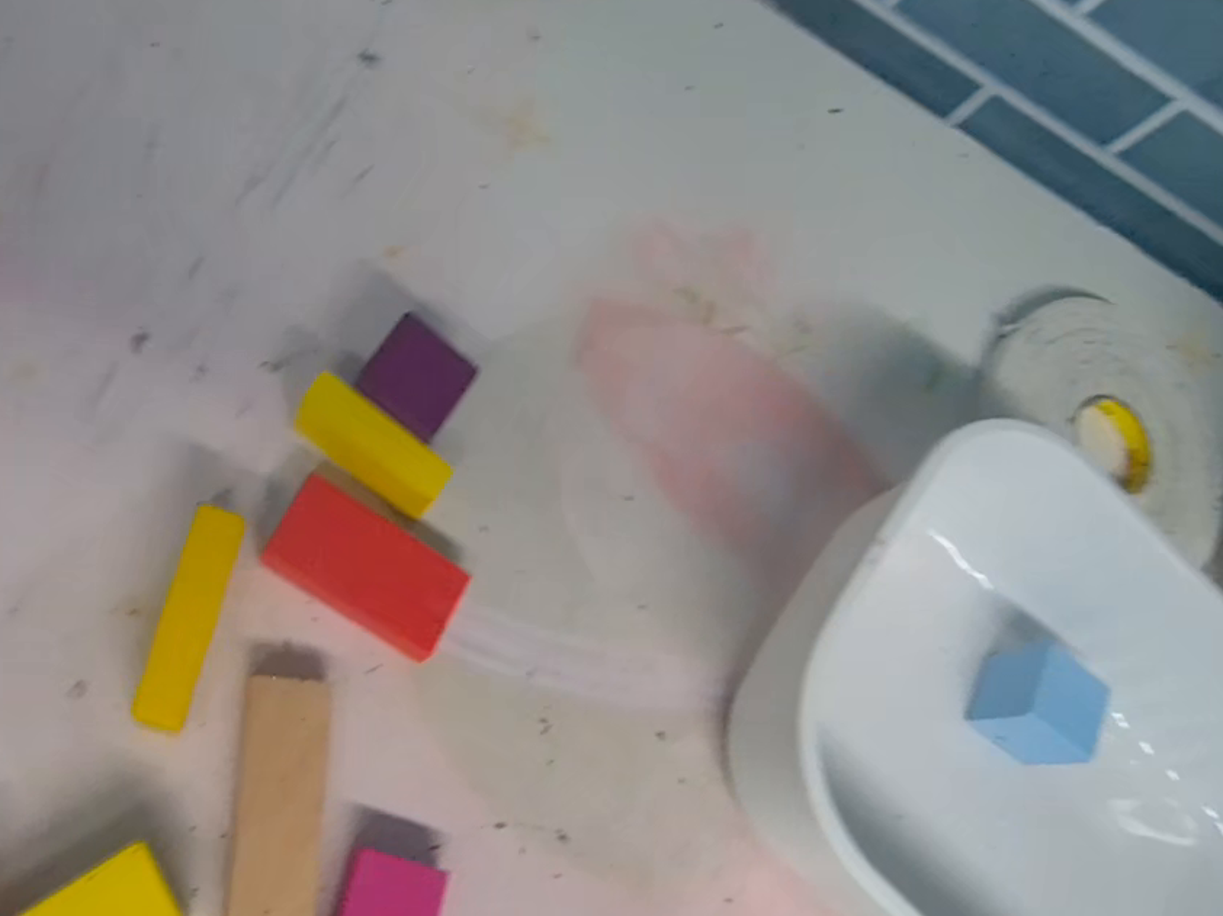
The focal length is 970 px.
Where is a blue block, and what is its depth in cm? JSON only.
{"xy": [1042, 698], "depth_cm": 35.8}
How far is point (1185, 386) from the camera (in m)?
0.467
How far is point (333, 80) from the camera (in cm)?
36.2
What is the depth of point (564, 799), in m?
0.323
